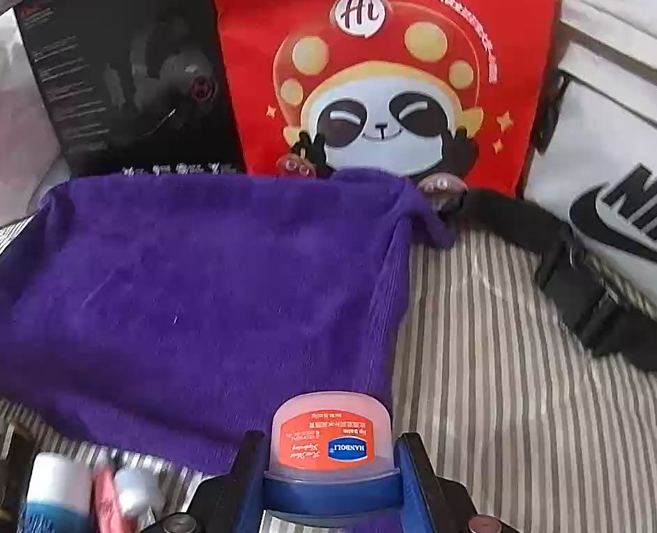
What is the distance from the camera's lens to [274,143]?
330mm

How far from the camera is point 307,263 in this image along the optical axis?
29.2cm

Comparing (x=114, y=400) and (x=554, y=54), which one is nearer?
(x=114, y=400)

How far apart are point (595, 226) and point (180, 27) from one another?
1.116 feet

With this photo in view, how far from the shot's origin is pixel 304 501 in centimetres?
9.2

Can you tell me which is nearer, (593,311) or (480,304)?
(593,311)

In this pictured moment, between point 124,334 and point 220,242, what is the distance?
0.100 metres

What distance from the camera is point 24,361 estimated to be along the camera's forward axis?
24.9cm

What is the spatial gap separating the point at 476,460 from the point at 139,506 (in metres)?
0.170

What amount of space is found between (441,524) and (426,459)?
2.5 cm

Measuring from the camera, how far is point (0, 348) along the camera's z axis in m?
0.257

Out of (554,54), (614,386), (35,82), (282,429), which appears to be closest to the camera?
(282,429)

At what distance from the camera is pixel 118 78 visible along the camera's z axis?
0.321m

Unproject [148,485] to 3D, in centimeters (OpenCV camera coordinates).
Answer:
(-8.8, 10.3, 17.4)

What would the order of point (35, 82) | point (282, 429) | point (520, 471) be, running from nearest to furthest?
point (282, 429) < point (520, 471) < point (35, 82)

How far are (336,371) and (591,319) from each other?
15.9cm

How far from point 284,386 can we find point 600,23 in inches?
11.89

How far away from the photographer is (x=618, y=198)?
237 mm

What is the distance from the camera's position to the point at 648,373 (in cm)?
21.7

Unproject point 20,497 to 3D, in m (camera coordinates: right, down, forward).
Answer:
(-0.177, 0.122, 0.169)

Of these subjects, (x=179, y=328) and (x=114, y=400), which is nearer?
(x=114, y=400)

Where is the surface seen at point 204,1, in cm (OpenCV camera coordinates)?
(-9.1, -20.4, 27.0)

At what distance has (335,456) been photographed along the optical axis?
0.099 metres
